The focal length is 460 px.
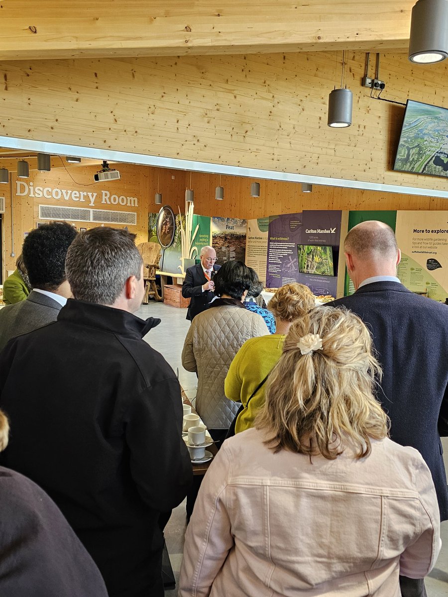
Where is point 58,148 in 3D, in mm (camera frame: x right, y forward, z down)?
(-1354, 3771, -1228)

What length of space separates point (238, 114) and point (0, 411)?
4.39m

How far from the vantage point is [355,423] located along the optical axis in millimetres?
1062

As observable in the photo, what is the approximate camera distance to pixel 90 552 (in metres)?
1.40

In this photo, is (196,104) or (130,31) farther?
(196,104)

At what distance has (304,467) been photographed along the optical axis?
1049mm

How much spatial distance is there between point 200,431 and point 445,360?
3.56 feet

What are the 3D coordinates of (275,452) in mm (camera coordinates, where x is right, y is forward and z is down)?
(120, 1074, 360)

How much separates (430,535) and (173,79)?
4212 mm

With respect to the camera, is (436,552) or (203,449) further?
(203,449)

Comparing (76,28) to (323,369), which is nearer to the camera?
(323,369)

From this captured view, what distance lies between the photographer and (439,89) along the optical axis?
19.9ft

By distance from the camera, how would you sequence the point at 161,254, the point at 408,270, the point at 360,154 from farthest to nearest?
the point at 161,254, the point at 408,270, the point at 360,154

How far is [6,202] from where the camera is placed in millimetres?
14000

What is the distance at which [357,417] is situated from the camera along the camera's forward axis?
1.07 metres

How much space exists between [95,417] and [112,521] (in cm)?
34

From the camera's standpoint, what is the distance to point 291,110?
4957 millimetres

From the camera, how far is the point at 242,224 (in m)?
14.1

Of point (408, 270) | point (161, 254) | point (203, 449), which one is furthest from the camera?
point (161, 254)

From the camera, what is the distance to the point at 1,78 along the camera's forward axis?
3510 mm

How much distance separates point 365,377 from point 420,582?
3.05 ft

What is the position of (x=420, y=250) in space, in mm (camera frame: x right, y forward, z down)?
(3691, 8664, -903)

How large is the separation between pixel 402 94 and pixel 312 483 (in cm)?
600
